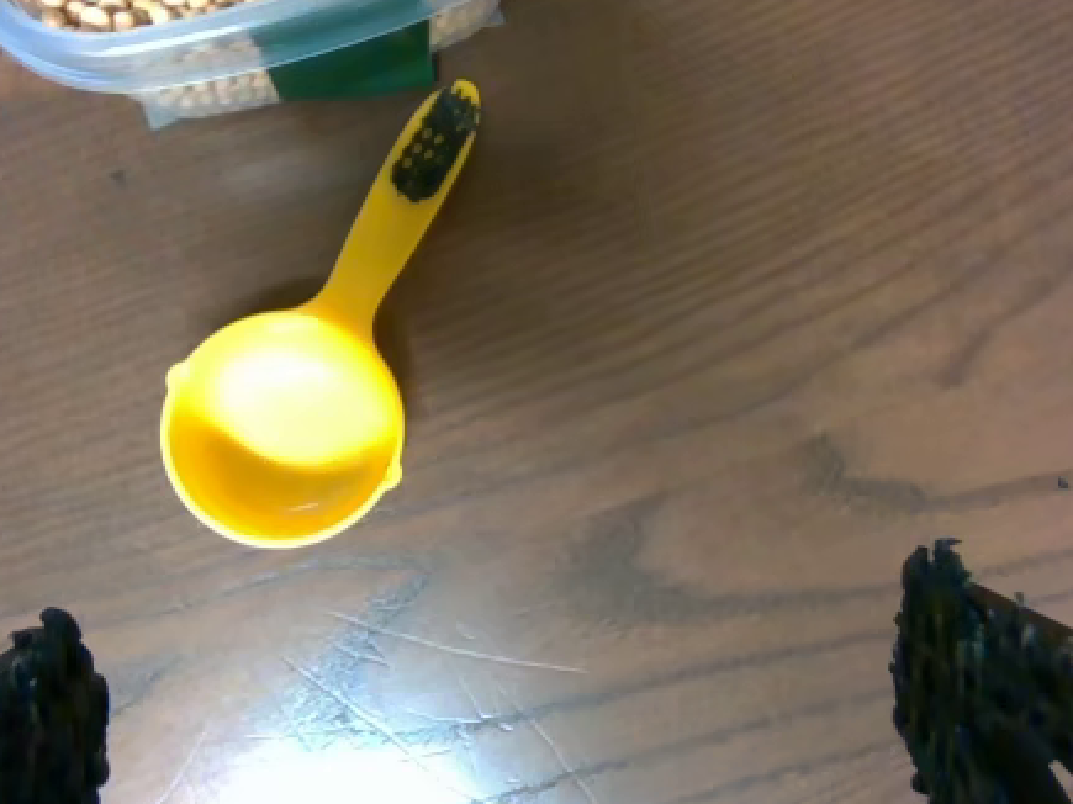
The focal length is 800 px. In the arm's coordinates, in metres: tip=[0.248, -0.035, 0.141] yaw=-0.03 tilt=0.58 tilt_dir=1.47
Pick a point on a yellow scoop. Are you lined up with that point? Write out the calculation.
Yellow scoop: at (282, 432)
Where the gripper would land: (447, 570)
Gap right in the image ≈ -0.048 m
Gap up in the image ≈ 0.040 m
Image right, in the arm's axes = (cos(yaw), sin(yaw)) = (cos(-0.03), sin(-0.03)) = (1.000, -0.030)
Image up, in the arm's axes = (-sin(yaw), cos(yaw)) = (0.030, 1.000)
Move = gap right × image right + gap up × image up = -0.048 × (1.000, -0.030) + 0.040 × (0.030, 1.000) = (-0.047, 0.041) m
Target = tip + move = (0.248, -0.035) + (-0.047, 0.041) = (0.201, 0.006) m
Distance to move = √((-0.047)² + 0.041²) = 0.062 m
Lined up (within 0.02 m)? 0.062 ≥ 0.02, so no
